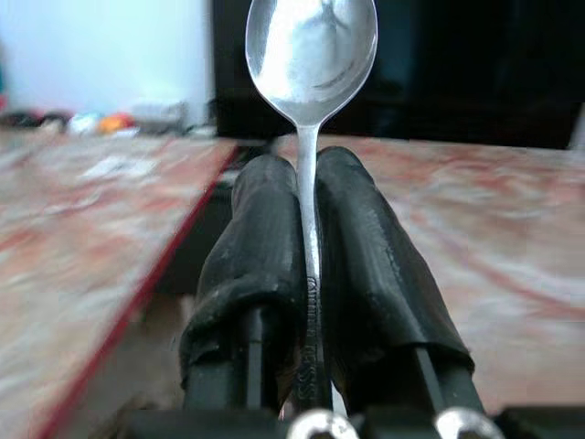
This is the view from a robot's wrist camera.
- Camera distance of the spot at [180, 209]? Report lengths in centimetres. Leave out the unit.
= 49.5
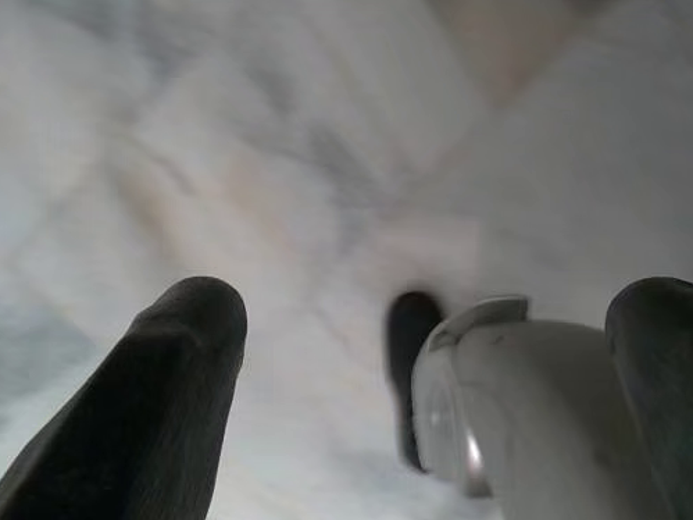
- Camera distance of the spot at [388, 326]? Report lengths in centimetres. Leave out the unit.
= 61.8
